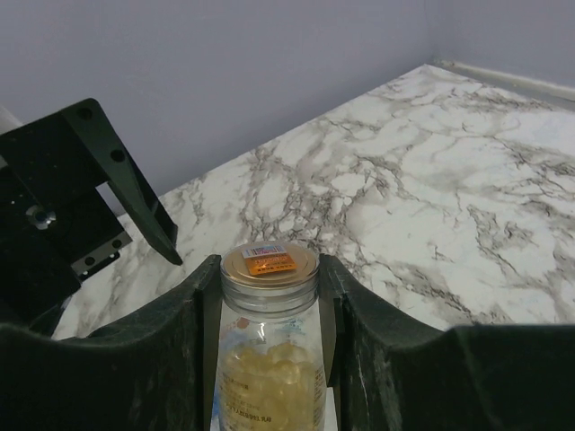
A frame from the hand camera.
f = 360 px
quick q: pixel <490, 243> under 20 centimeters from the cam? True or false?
False
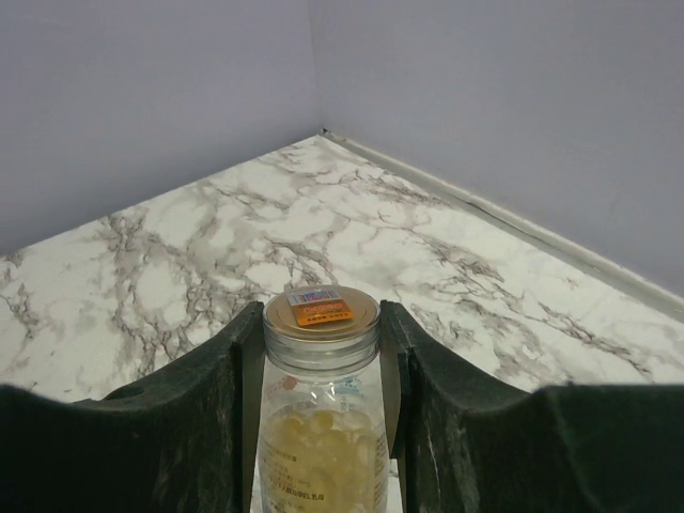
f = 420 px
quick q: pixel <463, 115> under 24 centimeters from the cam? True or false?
False
